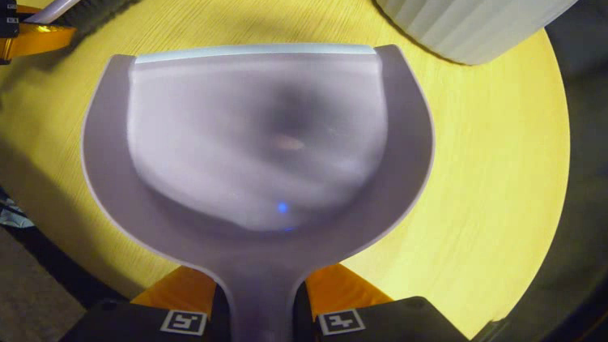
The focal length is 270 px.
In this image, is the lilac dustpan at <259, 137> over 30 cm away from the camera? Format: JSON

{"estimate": false}

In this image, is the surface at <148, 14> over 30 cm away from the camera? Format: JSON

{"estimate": false}

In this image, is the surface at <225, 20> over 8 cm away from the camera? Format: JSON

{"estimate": true}

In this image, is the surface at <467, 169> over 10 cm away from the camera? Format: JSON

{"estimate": true}

